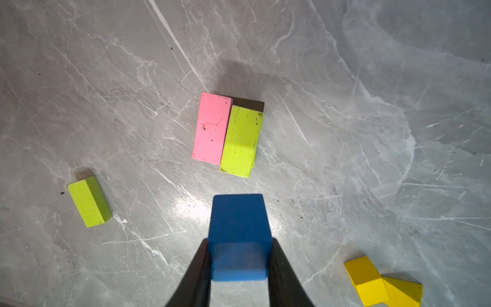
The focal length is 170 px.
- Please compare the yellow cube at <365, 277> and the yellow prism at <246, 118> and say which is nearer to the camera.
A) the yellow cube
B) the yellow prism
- B
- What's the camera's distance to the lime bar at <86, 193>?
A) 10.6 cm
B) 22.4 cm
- B
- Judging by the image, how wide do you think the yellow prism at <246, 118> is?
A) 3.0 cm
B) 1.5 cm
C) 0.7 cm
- A
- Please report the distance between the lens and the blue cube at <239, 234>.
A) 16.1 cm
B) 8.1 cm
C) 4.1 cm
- B
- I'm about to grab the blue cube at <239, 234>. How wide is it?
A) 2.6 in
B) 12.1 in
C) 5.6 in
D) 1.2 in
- D
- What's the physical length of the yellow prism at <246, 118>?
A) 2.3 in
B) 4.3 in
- A
